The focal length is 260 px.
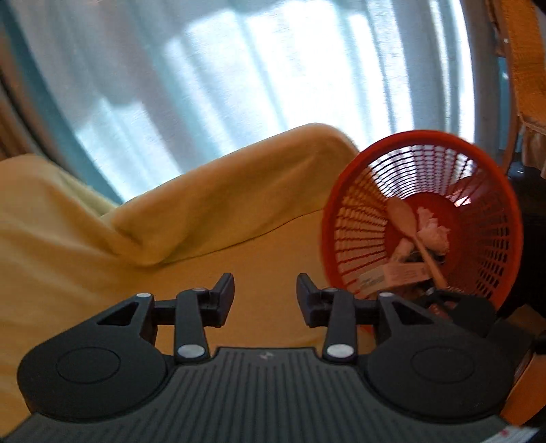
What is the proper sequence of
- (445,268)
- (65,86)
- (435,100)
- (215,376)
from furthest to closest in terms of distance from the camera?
(435,100) > (65,86) > (445,268) > (215,376)

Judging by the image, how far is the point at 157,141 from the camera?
0.528 meters

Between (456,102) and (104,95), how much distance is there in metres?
1.001

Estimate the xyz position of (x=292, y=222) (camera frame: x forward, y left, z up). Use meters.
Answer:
(0.518, -0.048, -0.018)

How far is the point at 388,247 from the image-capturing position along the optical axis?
1.144 ft

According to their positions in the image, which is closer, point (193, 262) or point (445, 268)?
point (445, 268)

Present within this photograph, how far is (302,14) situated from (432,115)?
46.5cm

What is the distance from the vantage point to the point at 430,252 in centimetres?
32.2

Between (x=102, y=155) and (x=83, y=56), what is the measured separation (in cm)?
25.5

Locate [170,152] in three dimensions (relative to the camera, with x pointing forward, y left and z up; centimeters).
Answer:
(53.3, 21.8, 13.5)

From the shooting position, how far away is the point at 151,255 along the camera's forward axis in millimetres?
538

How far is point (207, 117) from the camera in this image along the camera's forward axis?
1.922 feet

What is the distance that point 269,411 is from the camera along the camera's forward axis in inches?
1.61

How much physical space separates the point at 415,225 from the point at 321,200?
0.210m

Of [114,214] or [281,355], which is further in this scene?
[114,214]

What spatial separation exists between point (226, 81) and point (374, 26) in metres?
0.384

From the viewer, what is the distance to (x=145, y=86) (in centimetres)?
45.2

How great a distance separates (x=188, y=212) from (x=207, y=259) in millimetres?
109

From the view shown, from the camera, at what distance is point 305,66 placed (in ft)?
1.736

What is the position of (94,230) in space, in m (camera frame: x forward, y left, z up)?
(0.450, 0.363, -0.035)

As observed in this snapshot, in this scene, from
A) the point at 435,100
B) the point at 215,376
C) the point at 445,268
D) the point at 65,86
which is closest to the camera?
the point at 215,376

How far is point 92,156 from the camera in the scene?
526 millimetres

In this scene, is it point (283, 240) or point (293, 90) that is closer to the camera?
point (283, 240)
